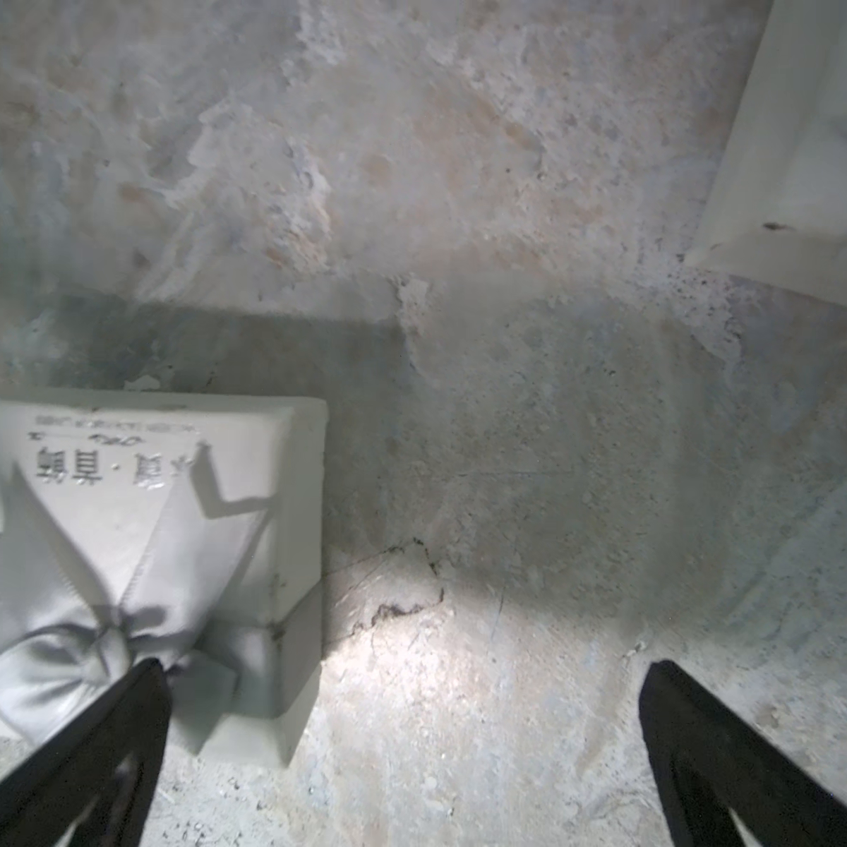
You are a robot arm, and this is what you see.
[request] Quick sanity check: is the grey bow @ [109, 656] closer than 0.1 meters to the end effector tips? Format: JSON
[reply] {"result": true}
